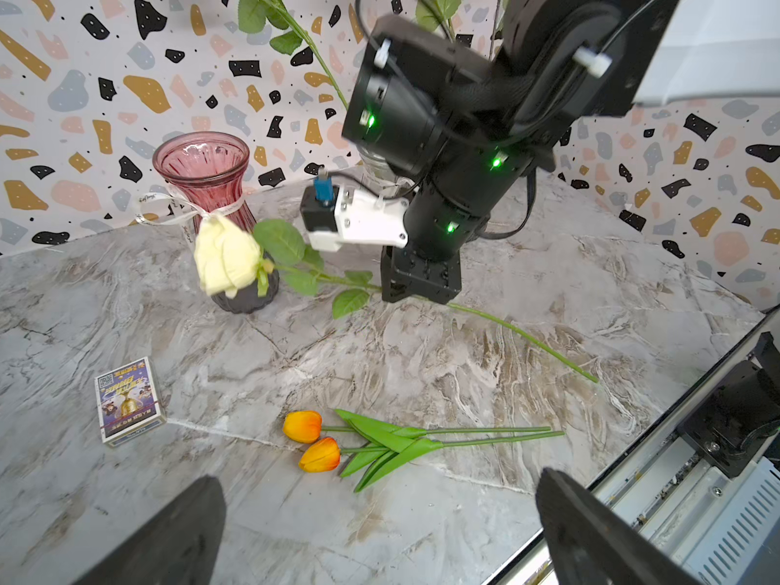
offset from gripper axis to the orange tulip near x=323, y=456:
6 cm to the left, 21 cm down
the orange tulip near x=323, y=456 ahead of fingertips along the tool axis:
19 cm
